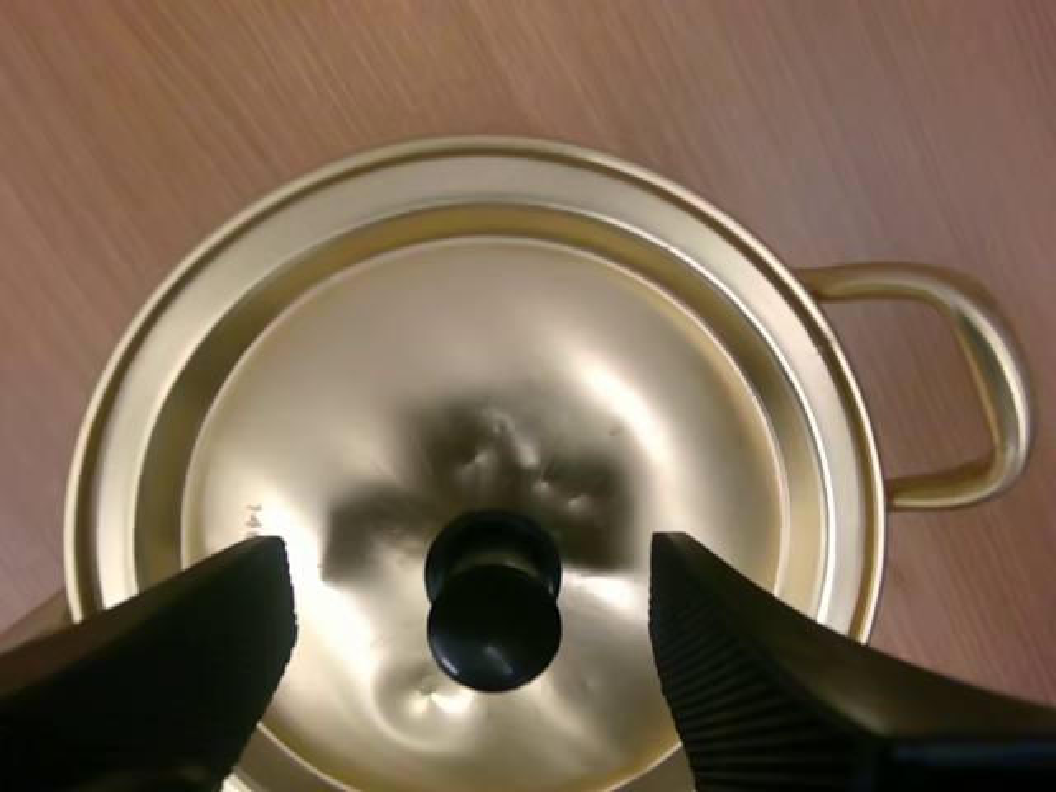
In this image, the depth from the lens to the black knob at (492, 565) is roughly four inches.
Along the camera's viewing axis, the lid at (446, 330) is five inches out.
